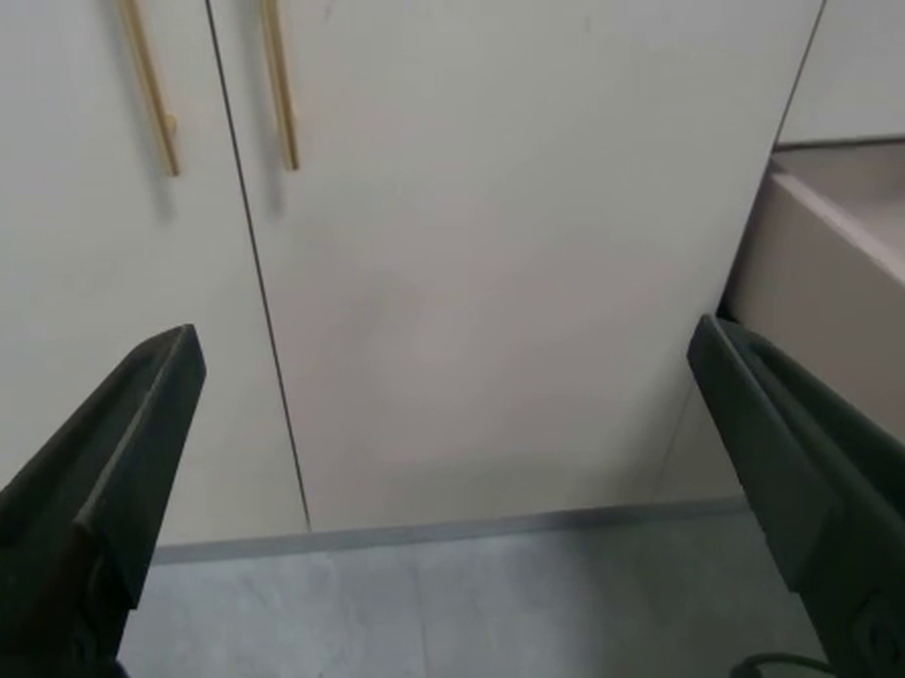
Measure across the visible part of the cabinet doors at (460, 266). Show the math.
True size ~ 38.1 cm
Opposite edges: (262, 266), (729, 266)
Size in the image = 729 - 262 = 467 px
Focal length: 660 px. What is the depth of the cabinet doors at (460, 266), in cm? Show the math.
Depth = focal length * true size / size in the image = 660 * 38.1 / 467 = 53.8 cm
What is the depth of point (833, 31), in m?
0.430
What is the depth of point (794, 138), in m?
0.477
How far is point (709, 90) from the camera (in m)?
0.445
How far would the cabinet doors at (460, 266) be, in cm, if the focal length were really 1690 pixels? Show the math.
Depth = focal length * true size / size in the image = 1690 * 38.1 / 467 = 137.9 cm
